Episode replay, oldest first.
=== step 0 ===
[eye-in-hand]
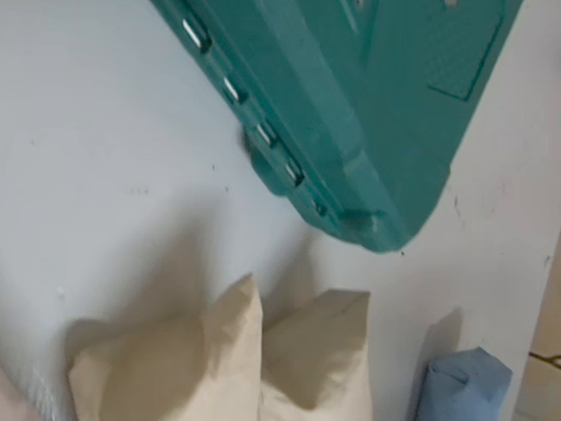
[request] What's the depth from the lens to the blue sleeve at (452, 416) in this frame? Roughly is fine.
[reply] Its depth is about 0.44 m.
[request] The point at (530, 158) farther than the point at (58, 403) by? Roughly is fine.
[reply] My estimate is 0.38 m.
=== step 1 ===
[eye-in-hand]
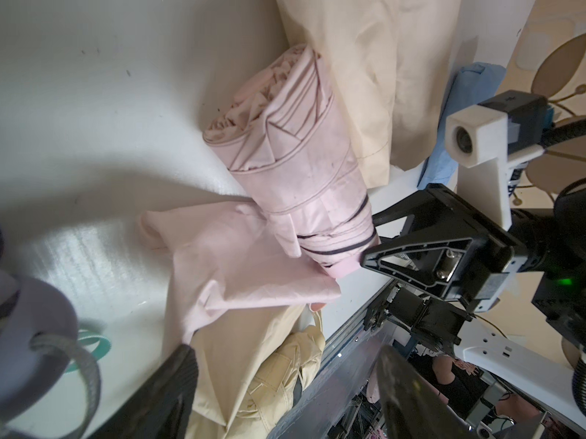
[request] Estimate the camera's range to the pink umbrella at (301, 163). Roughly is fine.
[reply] Somewhere near 0.11 m.
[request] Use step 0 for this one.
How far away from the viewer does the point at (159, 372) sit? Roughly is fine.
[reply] Around 0.19 m.
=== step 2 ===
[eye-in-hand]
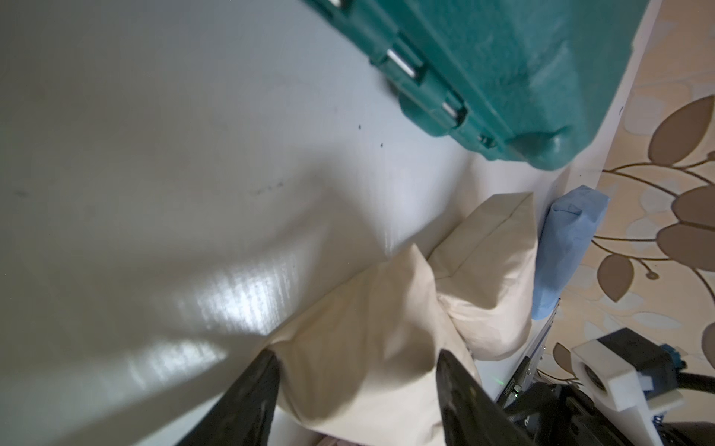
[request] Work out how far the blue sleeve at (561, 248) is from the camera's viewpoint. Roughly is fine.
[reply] That's 0.29 m.
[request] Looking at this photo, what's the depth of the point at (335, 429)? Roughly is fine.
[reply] 0.09 m or so.
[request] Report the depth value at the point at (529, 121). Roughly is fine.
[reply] 0.08 m from the camera.
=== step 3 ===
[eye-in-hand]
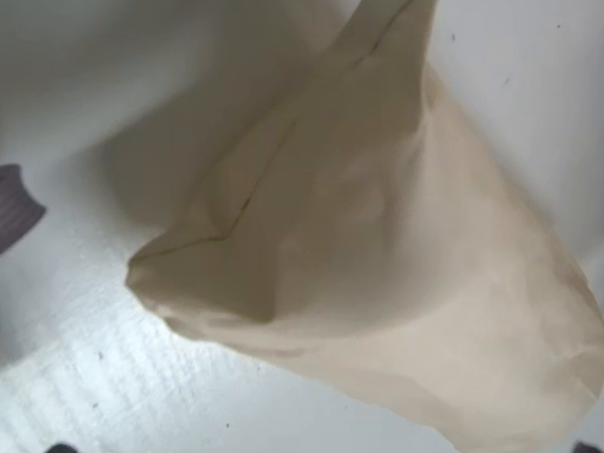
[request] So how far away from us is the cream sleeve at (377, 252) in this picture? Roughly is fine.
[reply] Roughly 0.10 m.
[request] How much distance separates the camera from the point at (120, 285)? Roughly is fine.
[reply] I'd say 0.12 m.
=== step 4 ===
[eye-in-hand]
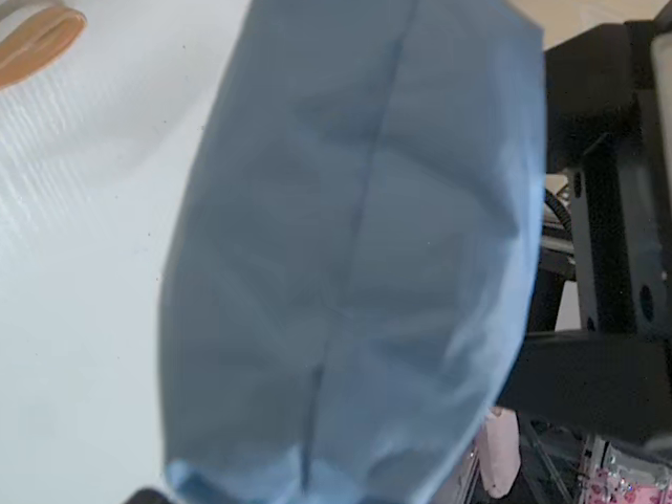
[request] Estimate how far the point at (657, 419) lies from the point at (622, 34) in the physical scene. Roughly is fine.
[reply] Roughly 0.09 m.
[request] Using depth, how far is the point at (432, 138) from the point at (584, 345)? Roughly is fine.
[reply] Close to 0.09 m.
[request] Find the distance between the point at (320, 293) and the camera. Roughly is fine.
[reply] Roughly 0.09 m from the viewpoint.
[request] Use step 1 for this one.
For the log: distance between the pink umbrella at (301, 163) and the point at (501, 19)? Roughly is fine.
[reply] Looks like 0.47 m.
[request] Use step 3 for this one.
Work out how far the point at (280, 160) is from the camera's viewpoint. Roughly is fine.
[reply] 0.10 m.
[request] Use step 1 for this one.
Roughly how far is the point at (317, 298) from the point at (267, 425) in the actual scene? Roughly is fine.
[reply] It's about 0.15 m.
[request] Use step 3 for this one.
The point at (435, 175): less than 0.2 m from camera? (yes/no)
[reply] Yes
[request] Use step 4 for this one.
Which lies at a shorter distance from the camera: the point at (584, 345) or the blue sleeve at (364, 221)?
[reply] That would be the blue sleeve at (364, 221).
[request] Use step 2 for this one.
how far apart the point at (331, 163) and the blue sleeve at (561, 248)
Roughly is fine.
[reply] Best guess: 0.33 m.
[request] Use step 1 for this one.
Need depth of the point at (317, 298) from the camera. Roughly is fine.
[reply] Depth: 0.16 m.
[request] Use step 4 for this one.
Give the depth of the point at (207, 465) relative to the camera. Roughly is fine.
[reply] 0.09 m from the camera.
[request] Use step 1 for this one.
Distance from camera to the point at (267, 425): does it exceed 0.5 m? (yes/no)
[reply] No
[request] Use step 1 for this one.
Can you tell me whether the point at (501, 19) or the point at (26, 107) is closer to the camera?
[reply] The closer one is the point at (26, 107).
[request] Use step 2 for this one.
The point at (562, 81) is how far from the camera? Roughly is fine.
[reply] Approximately 0.06 m.
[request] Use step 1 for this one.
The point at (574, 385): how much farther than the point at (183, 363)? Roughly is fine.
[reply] 0.27 m more distance.
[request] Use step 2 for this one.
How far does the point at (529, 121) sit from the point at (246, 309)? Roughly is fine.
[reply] That's roughly 0.11 m.
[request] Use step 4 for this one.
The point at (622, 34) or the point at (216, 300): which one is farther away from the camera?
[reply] Probably the point at (622, 34).
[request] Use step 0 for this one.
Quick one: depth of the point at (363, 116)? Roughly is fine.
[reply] 0.19 m from the camera.
